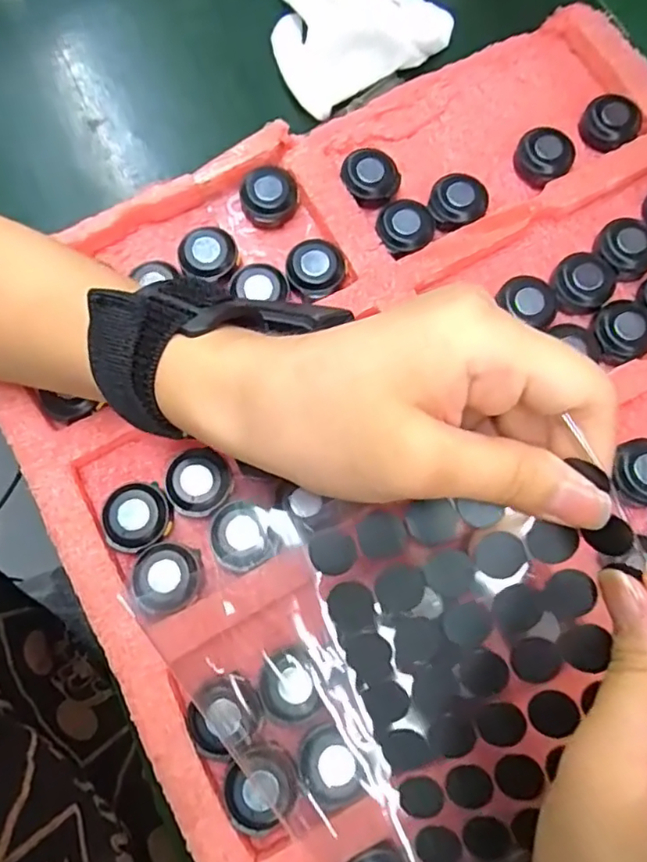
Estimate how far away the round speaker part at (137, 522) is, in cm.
26.5
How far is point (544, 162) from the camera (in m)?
0.308
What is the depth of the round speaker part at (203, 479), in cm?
26.6
